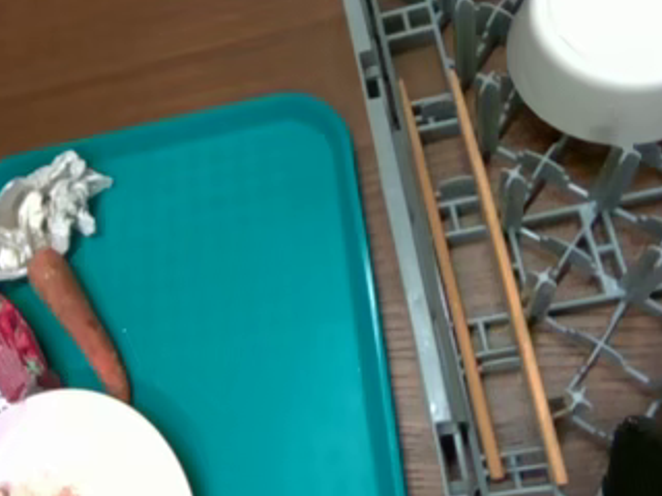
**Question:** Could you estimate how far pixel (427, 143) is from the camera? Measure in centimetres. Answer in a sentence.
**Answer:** That's 43.0 centimetres.

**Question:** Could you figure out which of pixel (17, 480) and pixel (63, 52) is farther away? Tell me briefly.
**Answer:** Pixel (63, 52).

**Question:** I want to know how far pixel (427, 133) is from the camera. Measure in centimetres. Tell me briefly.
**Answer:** 42.0 centimetres, roughly.

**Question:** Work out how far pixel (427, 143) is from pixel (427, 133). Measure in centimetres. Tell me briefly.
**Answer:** Best guess: 1.1 centimetres.

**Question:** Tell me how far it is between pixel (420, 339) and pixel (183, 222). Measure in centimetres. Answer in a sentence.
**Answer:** I'd say 21.7 centimetres.

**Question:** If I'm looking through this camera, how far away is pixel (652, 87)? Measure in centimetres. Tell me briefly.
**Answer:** About 32.5 centimetres from the camera.

